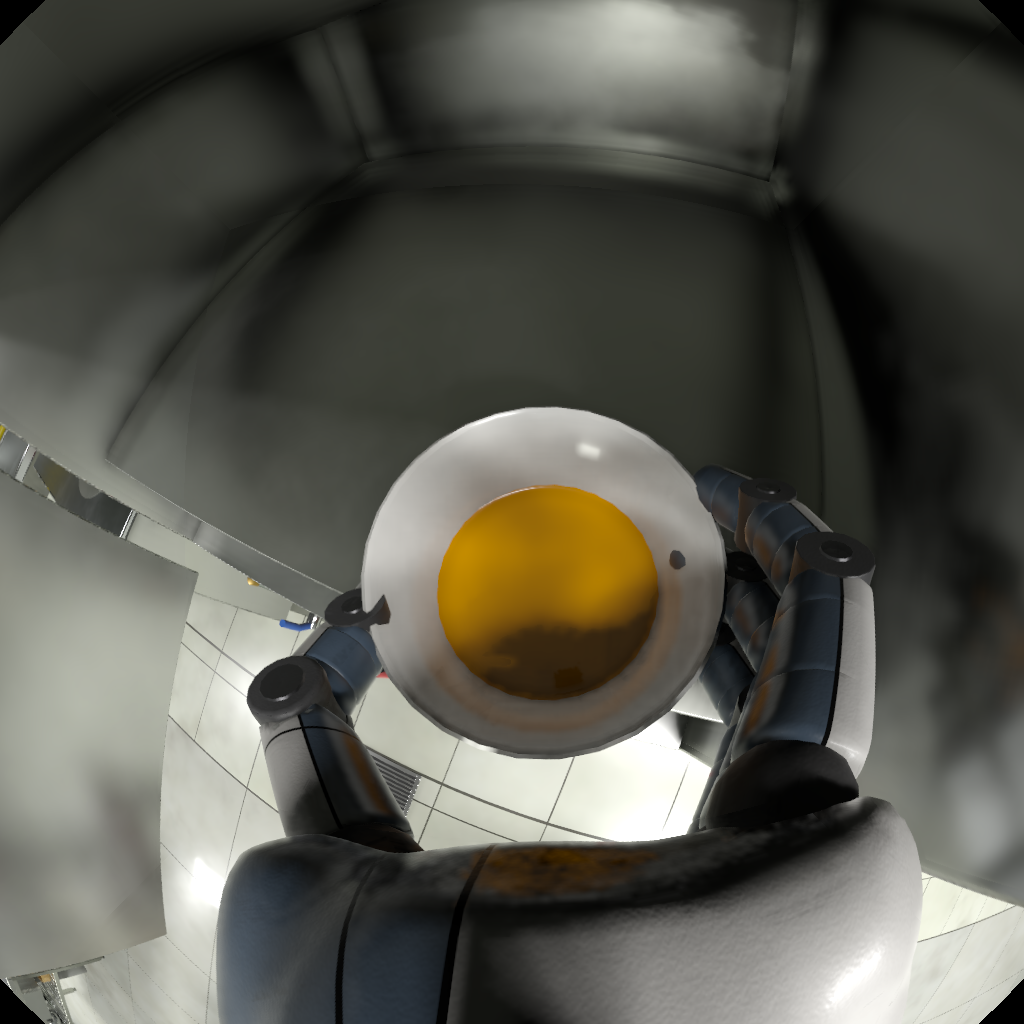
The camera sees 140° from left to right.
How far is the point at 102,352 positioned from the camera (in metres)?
0.236

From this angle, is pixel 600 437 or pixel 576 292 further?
pixel 576 292

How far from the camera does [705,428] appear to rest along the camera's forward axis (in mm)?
194

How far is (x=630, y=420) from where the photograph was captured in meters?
0.201

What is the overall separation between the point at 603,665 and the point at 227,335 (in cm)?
39.8

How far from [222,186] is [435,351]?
37.6 centimetres

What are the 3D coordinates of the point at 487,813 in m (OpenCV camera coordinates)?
(-0.065, 0.796, 0.902)

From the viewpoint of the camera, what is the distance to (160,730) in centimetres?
35.3

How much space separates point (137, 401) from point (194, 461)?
0.586 feet

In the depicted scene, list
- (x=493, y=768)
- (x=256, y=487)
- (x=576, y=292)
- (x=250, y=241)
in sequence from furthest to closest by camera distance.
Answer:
(x=493, y=768) > (x=250, y=241) > (x=576, y=292) > (x=256, y=487)

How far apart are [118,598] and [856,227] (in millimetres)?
706

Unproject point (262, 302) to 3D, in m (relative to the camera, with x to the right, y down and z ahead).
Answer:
(-0.233, -0.196, 0.308)

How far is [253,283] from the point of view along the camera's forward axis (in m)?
0.331

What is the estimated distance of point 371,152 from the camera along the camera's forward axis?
43.7 cm

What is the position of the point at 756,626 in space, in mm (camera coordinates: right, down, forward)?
(59, 27, 86)

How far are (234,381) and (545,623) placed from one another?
0.298m

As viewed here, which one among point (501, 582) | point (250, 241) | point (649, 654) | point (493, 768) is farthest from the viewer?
point (493, 768)

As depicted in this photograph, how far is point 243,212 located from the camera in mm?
321

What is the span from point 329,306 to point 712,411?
0.933 ft

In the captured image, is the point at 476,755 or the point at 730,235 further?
the point at 476,755

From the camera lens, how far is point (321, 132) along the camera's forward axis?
0.351 metres

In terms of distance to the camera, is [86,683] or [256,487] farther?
[86,683]

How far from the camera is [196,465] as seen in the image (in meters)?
0.237
